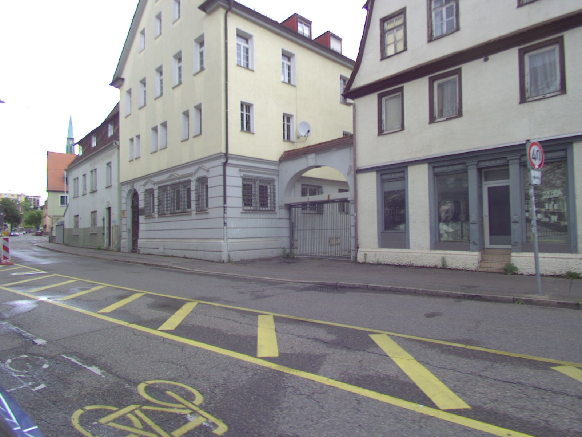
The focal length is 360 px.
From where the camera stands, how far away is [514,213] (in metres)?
11.1

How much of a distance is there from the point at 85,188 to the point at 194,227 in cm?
1905

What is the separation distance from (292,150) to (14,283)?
12229mm

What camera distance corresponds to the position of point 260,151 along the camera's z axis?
54.8ft

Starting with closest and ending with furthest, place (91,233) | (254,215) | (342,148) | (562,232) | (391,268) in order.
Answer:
(562,232) < (391,268) < (342,148) < (254,215) < (91,233)

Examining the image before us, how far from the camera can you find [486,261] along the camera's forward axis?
11315mm

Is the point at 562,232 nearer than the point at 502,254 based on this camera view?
Yes

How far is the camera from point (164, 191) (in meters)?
19.6

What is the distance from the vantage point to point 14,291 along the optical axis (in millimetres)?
9327

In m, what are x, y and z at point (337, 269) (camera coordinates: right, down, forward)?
(1.67, 1.79, 13.20)

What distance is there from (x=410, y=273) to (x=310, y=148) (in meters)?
7.57

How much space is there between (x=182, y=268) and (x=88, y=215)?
1980 centimetres

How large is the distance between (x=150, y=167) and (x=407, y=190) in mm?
14288

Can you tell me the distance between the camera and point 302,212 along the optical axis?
18.7m

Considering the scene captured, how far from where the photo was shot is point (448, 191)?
12.1 meters

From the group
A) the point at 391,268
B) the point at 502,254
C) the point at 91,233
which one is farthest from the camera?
the point at 91,233

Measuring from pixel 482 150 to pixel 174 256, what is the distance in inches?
560

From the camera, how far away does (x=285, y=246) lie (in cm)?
1745

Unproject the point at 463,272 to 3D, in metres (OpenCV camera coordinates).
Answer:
(5.31, 1.62, 11.23)

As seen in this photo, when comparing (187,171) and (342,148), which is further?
(187,171)

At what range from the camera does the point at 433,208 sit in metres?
12.2

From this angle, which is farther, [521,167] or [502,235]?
[502,235]

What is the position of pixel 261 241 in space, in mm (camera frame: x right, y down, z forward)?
(-1375, 1048, 16724)
